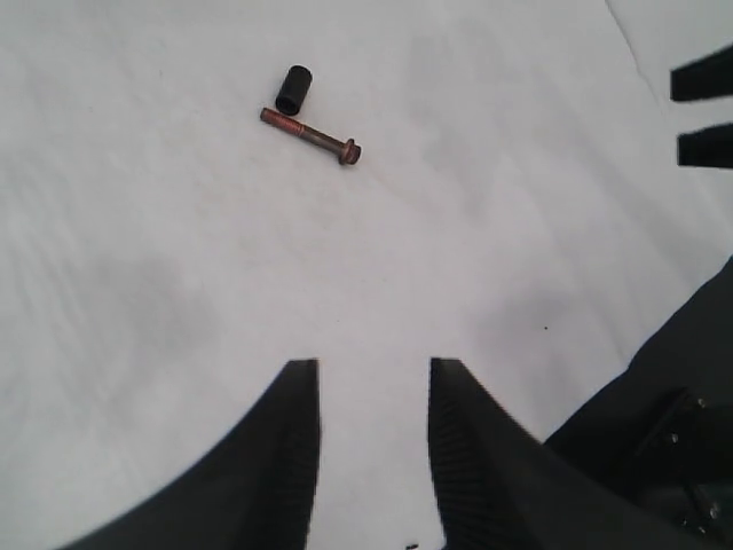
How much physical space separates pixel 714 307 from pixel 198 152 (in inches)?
22.67

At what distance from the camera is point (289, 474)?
8.4 centimetres

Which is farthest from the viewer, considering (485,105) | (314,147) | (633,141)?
(633,141)

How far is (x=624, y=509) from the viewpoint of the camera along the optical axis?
67mm

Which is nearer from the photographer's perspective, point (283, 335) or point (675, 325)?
point (283, 335)

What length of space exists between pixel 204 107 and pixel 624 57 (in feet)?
1.939

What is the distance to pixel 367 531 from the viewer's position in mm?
315

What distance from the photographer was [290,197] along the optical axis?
1.201 ft

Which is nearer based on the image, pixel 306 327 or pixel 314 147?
pixel 306 327

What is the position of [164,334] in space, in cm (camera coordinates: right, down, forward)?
(-10.5, 4.3, 29.3)

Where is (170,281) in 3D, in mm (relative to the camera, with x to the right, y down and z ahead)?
(-106, 17, 304)

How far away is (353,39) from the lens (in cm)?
45.5

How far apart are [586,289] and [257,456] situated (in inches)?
18.90

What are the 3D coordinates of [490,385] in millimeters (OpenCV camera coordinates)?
(88, 96, 404)

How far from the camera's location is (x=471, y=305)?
42.2 cm

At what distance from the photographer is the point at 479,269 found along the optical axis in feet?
1.445

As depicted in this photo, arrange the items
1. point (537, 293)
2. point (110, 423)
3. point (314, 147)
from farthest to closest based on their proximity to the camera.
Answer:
point (537, 293) > point (314, 147) > point (110, 423)

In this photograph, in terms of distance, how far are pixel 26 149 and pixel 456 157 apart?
12.19 inches

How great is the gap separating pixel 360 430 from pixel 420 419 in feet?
0.153

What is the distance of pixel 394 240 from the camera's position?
1.320ft

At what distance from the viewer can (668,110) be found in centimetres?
73.2

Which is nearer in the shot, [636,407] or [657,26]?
[636,407]

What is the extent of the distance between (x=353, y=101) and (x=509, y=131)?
0.571ft
